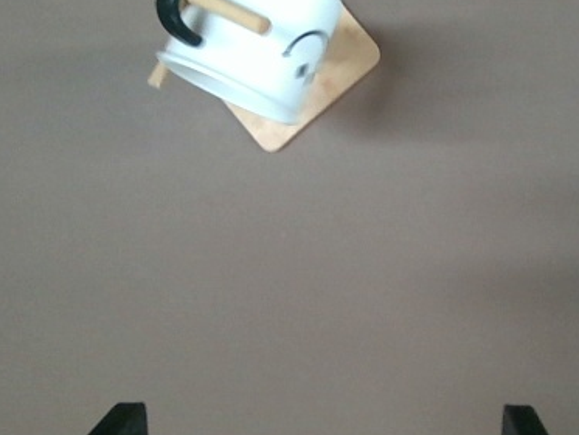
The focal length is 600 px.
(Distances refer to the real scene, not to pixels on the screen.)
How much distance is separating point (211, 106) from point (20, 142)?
0.234 metres

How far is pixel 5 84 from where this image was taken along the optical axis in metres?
0.726

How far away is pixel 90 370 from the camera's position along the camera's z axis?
29.31 inches

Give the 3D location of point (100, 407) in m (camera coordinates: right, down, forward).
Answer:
(-0.222, 0.226, 0.748)

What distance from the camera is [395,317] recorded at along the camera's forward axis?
64.8 cm

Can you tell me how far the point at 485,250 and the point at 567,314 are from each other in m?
0.109

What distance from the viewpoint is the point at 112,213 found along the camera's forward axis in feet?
2.339

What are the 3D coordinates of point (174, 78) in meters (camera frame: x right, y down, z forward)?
(-0.124, -0.152, 0.675)

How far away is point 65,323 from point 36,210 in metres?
0.137

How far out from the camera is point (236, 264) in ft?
2.246

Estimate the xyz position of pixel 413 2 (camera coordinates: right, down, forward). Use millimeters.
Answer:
(128, -221, 603)

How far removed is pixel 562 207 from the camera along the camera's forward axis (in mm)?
591

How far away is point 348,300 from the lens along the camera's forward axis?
659 millimetres

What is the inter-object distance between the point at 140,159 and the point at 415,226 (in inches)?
12.39

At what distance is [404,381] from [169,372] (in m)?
0.271

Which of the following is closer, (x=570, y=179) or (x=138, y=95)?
(x=570, y=179)

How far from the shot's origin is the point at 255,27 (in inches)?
12.08

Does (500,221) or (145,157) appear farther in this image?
(145,157)

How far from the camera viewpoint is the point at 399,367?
0.653m

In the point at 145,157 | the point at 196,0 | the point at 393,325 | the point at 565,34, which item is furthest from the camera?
the point at 145,157

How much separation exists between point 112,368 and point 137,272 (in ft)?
0.400

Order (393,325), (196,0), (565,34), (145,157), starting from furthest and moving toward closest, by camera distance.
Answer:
(145,157) > (393,325) > (565,34) > (196,0)
